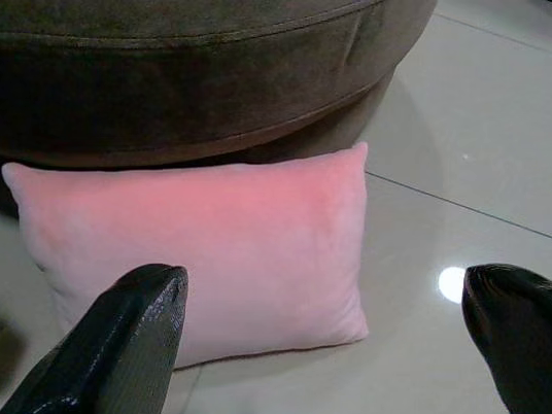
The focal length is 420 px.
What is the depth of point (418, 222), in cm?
69.8
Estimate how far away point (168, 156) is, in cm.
44.0
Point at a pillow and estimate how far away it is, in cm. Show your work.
Location: (266, 237)
Opposite edges: (40, 268), (360, 249)
Span in pixels = sqrt((360 - 40)**2 + (268 - 249)**2) = 321 px
Actual span ~ 34.5 cm
Depth = focal length * actual span / span in pixels = 420 * 34.5 / 321 = 45.1 cm
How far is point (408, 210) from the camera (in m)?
0.708
